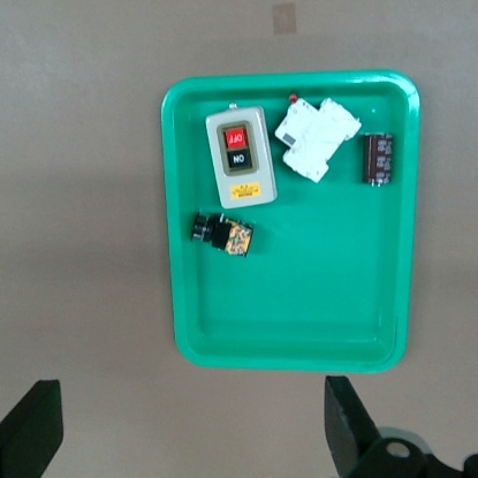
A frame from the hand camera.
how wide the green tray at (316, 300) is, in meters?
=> About 0.262 meters across.
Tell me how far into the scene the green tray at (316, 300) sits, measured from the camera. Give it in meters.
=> It's roughly 0.524 meters from the lens.
